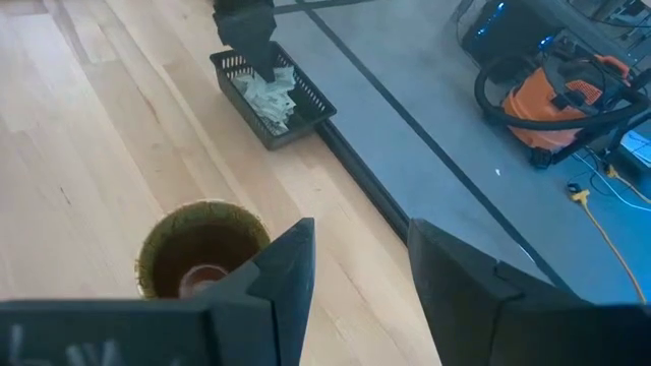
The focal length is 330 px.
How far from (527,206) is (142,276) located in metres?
2.119

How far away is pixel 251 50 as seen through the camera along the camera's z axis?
0.393 metres

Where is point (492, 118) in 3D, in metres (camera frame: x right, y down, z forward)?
(1.108, -0.403, 2.152)

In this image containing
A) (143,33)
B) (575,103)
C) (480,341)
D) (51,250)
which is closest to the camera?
(480,341)

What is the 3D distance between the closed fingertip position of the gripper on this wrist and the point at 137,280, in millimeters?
187

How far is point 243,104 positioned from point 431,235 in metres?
0.391

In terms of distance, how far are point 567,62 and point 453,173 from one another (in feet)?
3.441

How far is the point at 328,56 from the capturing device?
203.1 cm

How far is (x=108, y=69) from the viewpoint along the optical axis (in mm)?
438

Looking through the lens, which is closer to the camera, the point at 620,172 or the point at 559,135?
the point at 559,135

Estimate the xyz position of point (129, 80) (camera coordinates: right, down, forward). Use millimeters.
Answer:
(-261, -133, 441)

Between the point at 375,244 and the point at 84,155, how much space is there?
0.363 metres

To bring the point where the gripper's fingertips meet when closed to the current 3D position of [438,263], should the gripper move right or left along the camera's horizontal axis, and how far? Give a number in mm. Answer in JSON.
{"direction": "right", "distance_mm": 18}

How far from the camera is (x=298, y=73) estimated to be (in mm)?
485

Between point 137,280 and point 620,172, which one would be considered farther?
point 620,172

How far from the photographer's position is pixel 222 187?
0.404 meters

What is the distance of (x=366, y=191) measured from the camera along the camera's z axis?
467mm

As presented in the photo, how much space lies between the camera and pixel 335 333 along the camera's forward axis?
1.174ft

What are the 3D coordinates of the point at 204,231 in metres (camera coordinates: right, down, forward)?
(-0.105, 0.045, 0.290)

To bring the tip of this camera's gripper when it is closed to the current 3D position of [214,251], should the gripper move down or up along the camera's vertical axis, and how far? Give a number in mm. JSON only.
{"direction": "down", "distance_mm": 51}

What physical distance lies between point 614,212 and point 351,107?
190.0 centimetres

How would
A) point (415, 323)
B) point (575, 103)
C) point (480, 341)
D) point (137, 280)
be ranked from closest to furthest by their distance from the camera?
1. point (480, 341)
2. point (137, 280)
3. point (415, 323)
4. point (575, 103)

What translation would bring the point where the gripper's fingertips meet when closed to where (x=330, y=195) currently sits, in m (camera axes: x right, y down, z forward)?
(-0.002, 0.003, 0.340)

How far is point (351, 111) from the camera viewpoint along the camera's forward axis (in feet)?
6.010

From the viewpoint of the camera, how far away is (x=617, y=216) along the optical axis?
2.146 m

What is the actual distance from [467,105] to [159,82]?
7.156 ft

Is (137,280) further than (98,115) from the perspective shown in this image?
No
